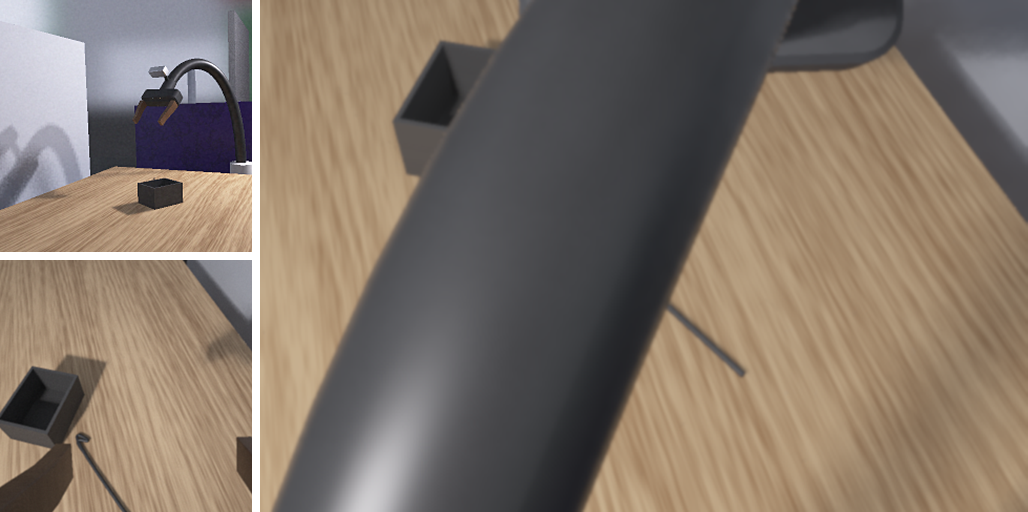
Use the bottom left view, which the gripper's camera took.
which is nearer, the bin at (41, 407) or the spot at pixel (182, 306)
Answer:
The bin at (41, 407)
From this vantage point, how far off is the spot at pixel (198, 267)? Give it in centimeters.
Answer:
Approximately 90.0 cm
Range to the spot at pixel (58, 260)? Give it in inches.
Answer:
Approximately 28.1 in
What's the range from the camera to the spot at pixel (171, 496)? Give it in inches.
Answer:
Approximately 14.0 in
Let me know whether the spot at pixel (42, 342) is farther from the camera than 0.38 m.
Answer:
Yes
